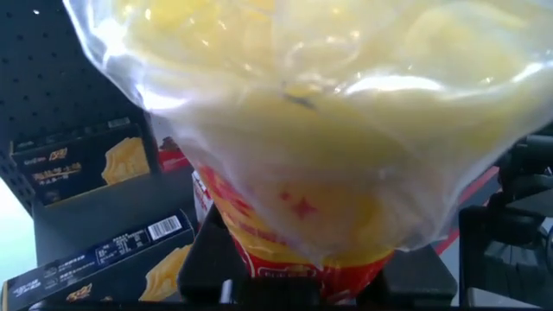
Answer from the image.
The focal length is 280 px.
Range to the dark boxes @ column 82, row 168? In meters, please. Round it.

Around 0.42 m.

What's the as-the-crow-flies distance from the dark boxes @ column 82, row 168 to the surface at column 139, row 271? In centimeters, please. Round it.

Around 22 cm.

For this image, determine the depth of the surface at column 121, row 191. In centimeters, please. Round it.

Roughly 45 cm from the viewpoint.

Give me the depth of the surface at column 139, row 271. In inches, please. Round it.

Estimated at 12 in.

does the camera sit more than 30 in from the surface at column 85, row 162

Nope.

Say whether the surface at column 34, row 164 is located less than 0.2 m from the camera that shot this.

Nope.

